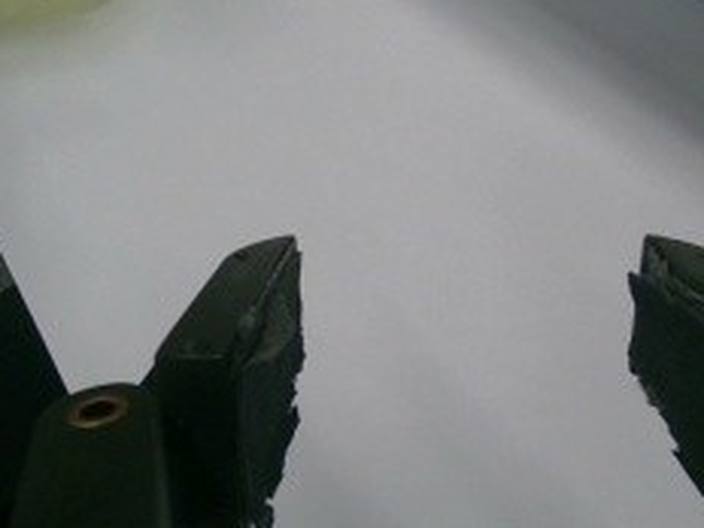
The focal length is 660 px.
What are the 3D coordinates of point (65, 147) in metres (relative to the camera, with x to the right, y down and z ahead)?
(-0.141, -0.058, 0.338)

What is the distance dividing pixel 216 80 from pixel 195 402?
0.273 meters

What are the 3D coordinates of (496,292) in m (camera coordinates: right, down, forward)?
(0.052, 0.010, 0.233)

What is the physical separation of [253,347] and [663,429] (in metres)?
0.165

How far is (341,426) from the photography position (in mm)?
236

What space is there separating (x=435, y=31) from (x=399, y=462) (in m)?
0.183

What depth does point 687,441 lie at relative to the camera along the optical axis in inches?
3.32

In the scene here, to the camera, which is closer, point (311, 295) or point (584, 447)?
point (584, 447)

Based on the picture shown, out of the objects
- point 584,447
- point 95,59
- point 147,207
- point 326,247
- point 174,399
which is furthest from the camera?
point 95,59

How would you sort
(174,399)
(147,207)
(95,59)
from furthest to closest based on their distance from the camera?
(95,59), (147,207), (174,399)

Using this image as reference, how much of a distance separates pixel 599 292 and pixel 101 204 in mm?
225

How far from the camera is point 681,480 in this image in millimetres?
190

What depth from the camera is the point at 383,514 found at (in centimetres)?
21.9

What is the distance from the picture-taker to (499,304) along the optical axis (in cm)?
23.1

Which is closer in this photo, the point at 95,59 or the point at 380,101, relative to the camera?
the point at 380,101

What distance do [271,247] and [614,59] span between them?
204 mm

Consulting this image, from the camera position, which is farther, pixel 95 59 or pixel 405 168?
pixel 95 59

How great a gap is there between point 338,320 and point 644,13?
173 millimetres

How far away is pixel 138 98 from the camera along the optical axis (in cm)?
33.4

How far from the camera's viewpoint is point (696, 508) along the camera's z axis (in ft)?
0.612

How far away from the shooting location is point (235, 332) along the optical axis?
7.7 centimetres

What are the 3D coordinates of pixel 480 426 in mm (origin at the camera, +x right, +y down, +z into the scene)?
(43, 54, 218)

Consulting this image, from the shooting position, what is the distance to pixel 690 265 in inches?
3.44
